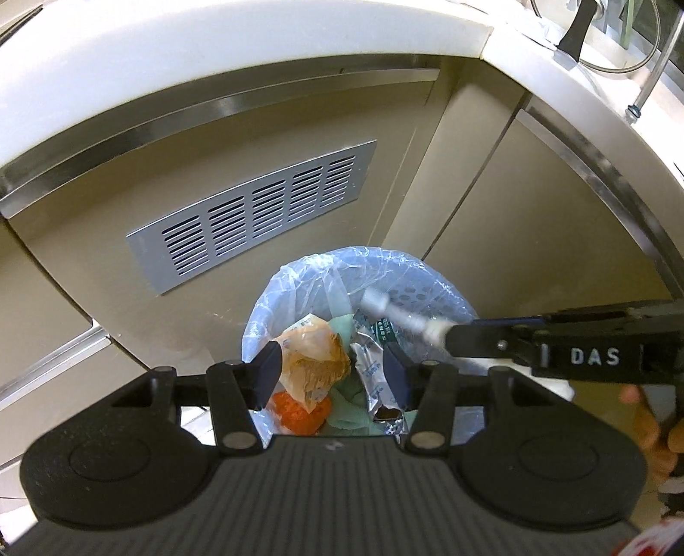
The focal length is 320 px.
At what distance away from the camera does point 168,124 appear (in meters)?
0.14

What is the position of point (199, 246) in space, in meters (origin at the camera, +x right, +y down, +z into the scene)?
(-0.114, -0.025, 0.239)

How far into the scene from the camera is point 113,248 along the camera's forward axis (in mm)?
177

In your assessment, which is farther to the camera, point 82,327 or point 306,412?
point 306,412

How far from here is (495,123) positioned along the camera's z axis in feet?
0.90

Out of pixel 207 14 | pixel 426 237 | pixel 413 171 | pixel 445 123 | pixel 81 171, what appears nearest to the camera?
pixel 207 14

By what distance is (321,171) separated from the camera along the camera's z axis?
0.27m

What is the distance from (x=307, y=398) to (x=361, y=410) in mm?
58

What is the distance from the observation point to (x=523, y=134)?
256mm

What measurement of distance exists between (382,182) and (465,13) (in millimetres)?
213

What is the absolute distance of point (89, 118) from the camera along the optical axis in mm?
100

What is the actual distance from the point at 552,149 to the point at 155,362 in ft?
1.57

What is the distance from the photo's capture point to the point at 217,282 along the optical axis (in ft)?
0.97

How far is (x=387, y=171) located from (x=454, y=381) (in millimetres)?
296

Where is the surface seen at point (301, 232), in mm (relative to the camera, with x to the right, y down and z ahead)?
(-42, -47, 329)

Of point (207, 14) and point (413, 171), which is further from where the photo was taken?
point (413, 171)

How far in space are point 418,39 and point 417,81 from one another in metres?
0.07

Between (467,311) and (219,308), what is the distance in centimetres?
26.9

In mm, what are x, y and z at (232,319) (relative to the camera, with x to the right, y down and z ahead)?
(-132, 50, 370)

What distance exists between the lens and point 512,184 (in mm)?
294

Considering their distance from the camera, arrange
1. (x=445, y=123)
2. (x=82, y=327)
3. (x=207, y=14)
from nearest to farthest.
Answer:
(x=207, y=14) < (x=82, y=327) < (x=445, y=123)

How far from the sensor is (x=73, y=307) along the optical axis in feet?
0.59

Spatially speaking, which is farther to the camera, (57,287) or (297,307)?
(297,307)
